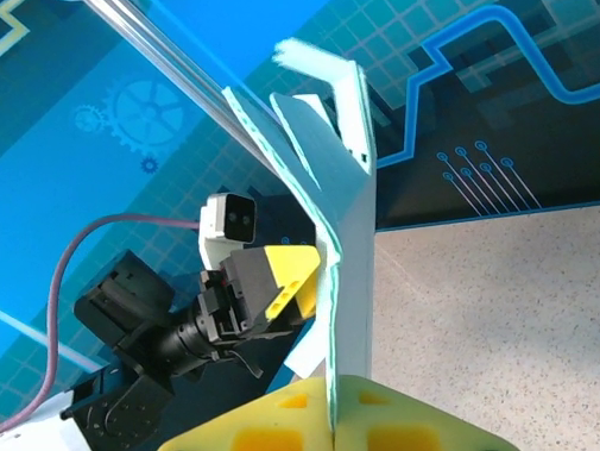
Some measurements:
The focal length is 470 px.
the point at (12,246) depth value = 73cm
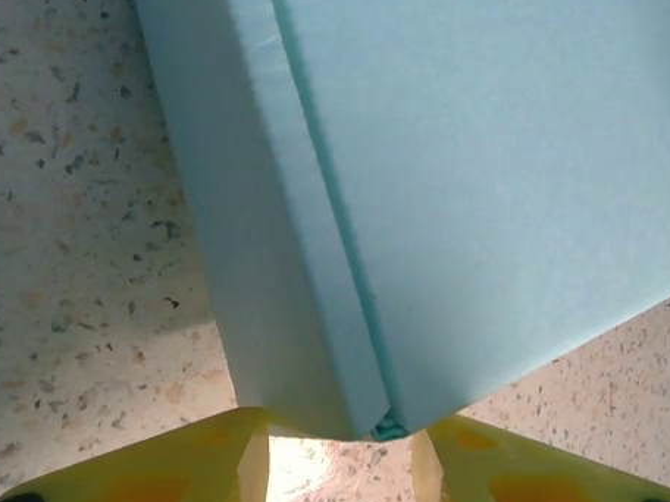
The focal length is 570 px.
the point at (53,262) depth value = 11cm
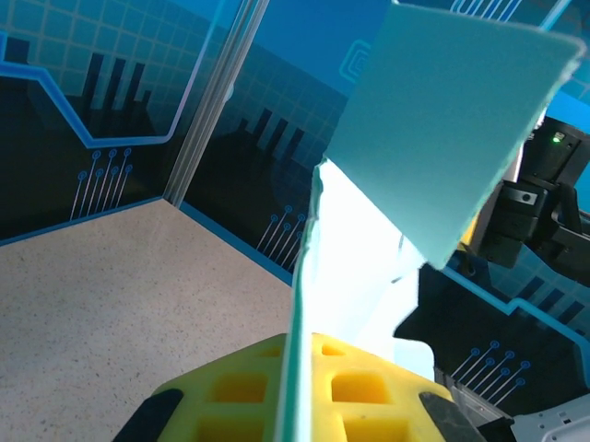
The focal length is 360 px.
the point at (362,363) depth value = 7cm
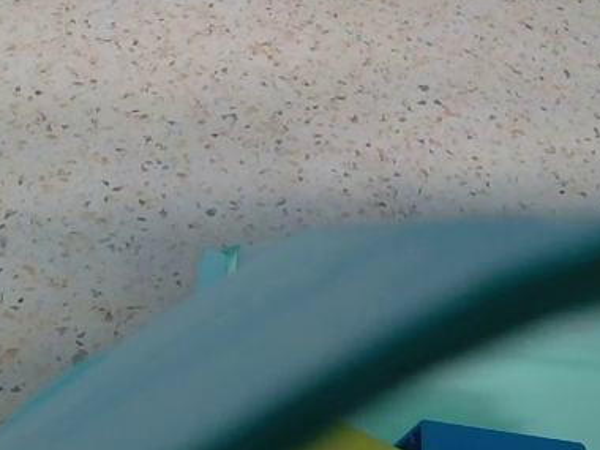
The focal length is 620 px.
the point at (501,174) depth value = 24cm
